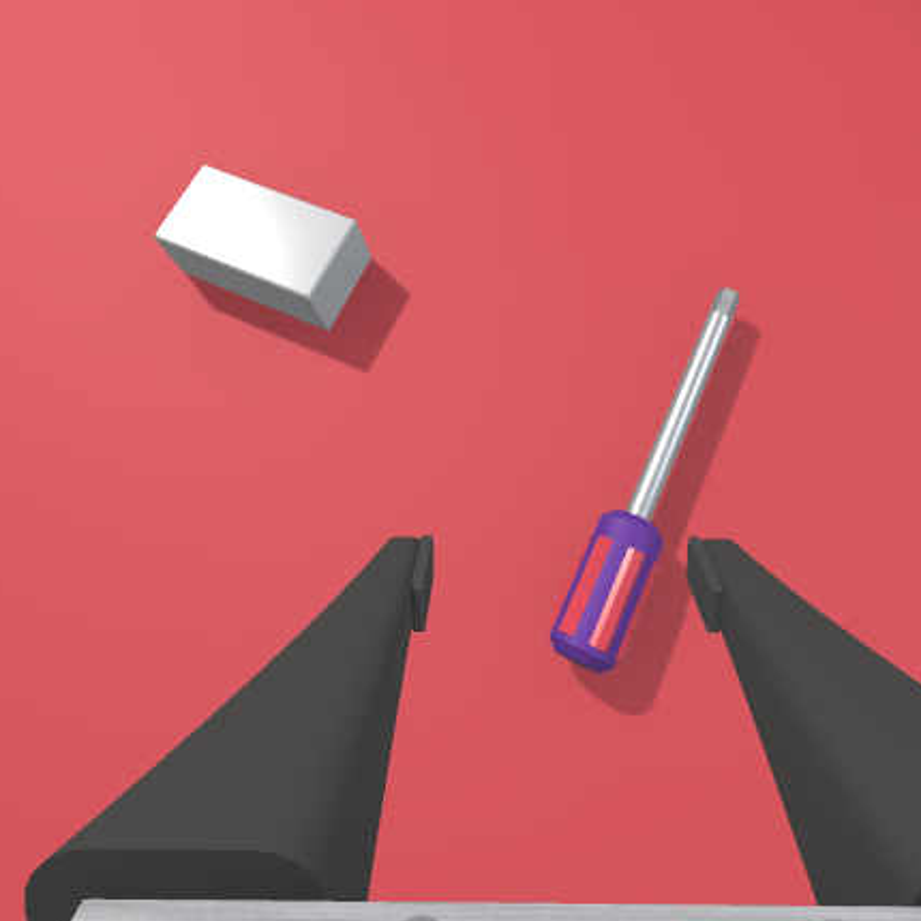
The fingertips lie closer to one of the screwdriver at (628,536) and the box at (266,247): the screwdriver.
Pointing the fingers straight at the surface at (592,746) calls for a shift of 1.4 cm right and 9.1 cm down.
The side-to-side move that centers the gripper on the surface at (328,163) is 7.9 cm left.
